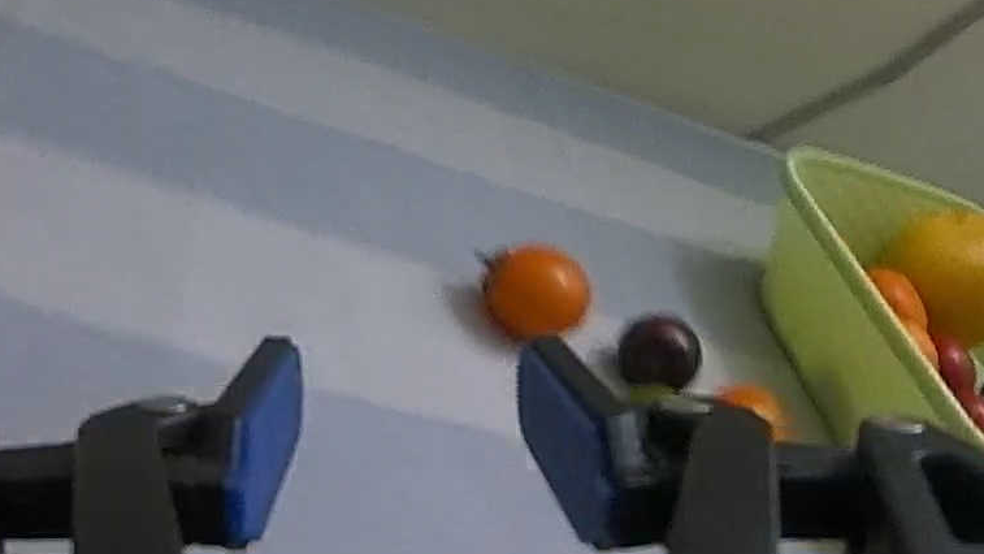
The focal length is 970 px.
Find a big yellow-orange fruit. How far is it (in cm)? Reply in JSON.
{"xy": [969, 265], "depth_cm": 34.5}
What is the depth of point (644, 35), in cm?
47.4
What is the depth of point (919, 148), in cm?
53.6
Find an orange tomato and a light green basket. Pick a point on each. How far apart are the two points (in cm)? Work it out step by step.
Orange tomato: pixel (534, 289), depth ~ 27.5 cm
Light green basket: pixel (859, 366), depth ~ 29.1 cm
Offset in the image plane ~ 11.7 cm
Depth offset = 29.1 - 27.5 = 1.6 cm
Total distance = sqrt(offset in the image plane**2 + depth offset**2) = sqrt(11.7**2 + 1.6**2) = 11.8 cm
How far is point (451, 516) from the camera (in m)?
0.22
